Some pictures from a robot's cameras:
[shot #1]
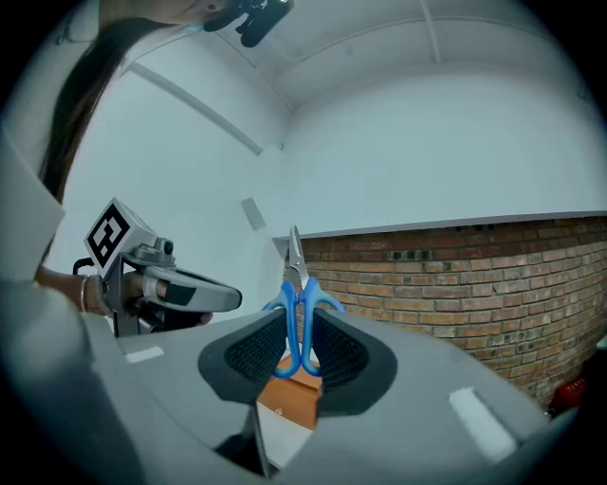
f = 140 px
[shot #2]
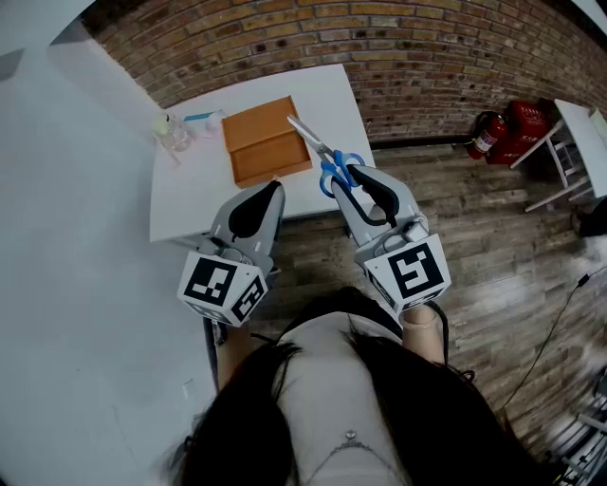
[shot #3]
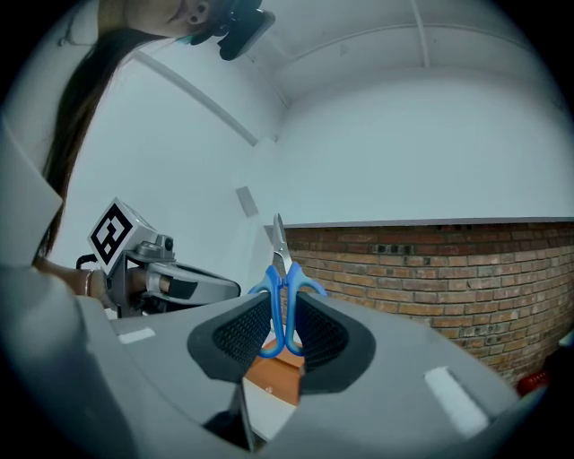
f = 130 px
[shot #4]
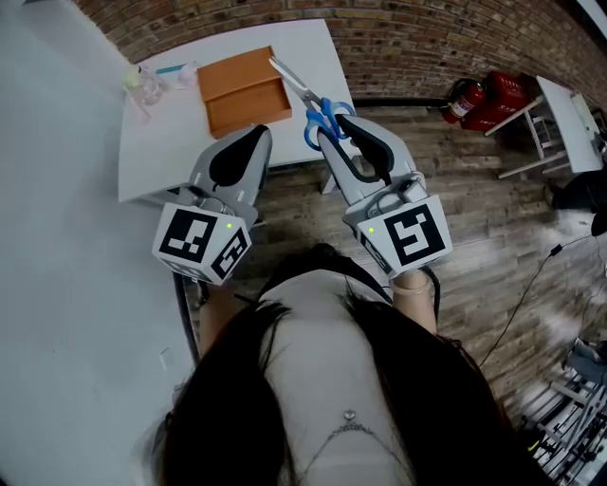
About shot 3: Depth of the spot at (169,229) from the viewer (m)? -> It's 0.630 m away.
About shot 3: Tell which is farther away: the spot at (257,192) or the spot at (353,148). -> The more distant is the spot at (257,192).
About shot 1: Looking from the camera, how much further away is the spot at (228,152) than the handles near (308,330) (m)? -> It's 0.787 m deeper.
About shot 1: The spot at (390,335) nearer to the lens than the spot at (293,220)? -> yep
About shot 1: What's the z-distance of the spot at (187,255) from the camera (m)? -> It's 0.667 m away.
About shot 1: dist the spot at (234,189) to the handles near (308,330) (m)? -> Close to 1.046 m.
